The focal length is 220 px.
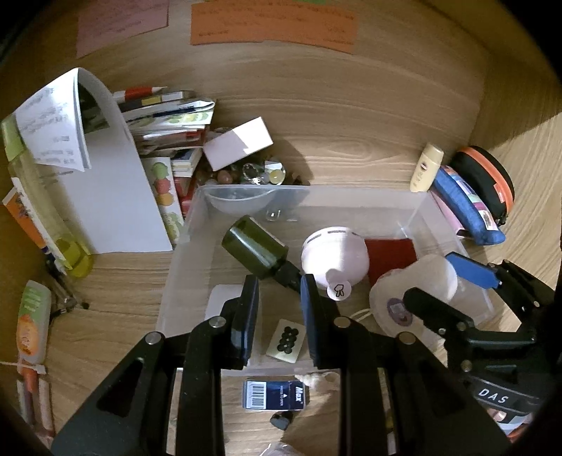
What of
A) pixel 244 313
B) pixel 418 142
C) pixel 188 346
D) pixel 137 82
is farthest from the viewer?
pixel 418 142

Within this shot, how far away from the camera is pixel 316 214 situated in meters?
0.234

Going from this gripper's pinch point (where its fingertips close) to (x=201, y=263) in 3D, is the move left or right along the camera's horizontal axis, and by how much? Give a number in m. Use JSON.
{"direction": "left", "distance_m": 0.070}

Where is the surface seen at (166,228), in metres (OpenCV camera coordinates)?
(-0.128, 0.002, 0.217)

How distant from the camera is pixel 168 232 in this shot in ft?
0.726

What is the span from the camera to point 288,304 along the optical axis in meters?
0.194

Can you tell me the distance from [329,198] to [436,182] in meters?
0.258

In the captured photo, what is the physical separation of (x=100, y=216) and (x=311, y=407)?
0.280 metres

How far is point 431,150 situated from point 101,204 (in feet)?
1.546

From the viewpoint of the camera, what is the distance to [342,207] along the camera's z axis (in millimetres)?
224

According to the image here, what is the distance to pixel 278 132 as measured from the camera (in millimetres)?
281

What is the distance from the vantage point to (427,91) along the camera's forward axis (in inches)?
9.47

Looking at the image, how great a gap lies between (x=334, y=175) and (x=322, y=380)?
29.8cm

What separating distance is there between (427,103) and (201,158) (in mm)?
363

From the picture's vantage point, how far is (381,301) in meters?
0.157

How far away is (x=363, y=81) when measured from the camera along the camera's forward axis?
23.5 centimetres

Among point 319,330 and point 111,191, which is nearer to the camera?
point 319,330

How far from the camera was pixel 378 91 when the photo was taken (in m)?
0.246

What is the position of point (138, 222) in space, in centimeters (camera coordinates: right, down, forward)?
(-15.3, -0.4, 19.5)

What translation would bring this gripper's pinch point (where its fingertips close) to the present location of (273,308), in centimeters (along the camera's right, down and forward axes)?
(-0.7, 4.0, 6.0)

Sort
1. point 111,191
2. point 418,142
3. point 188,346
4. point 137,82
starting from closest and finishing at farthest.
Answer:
point 188,346, point 111,191, point 137,82, point 418,142

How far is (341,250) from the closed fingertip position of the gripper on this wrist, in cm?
6.8

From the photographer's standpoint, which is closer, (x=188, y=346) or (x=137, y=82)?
(x=188, y=346)

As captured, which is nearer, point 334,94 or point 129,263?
point 129,263

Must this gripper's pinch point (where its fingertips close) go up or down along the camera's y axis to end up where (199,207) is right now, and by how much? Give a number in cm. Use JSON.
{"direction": "up", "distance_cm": 5.3}

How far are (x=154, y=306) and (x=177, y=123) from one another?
0.176 meters

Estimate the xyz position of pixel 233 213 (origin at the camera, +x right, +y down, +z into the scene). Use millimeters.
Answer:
(-52, -15, 234)
